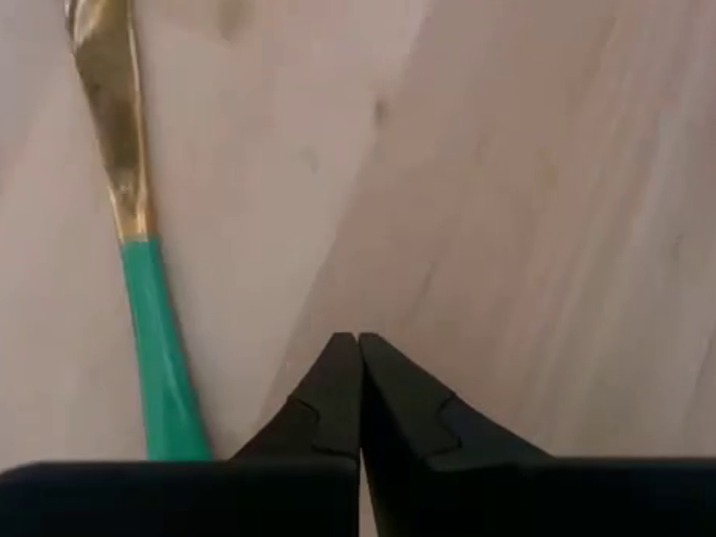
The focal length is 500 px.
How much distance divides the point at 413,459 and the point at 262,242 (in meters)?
0.079

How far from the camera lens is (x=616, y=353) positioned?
12.6 centimetres

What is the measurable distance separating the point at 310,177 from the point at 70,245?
0.069 meters

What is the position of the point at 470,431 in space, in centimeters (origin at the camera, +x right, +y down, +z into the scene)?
(1.4, 2.1, 6.6)

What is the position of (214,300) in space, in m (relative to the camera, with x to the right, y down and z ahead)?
(-0.038, 0.008, 0.129)

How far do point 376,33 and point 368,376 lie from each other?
9.8cm

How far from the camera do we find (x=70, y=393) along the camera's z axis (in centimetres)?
12.6

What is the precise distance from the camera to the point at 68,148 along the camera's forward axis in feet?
0.441

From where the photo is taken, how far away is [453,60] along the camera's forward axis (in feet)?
0.449

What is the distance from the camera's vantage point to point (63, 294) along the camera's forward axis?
0.129m

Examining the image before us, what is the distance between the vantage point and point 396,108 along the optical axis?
0.443ft

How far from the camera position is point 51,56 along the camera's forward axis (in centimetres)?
13.8

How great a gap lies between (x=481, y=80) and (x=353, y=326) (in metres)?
0.074

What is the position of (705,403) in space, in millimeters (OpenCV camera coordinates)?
(82, 32, 125)

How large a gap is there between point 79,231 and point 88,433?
0.054 meters

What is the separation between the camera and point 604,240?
0.130m

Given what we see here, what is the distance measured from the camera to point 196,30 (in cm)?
13.9

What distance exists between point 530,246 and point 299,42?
3.28 inches
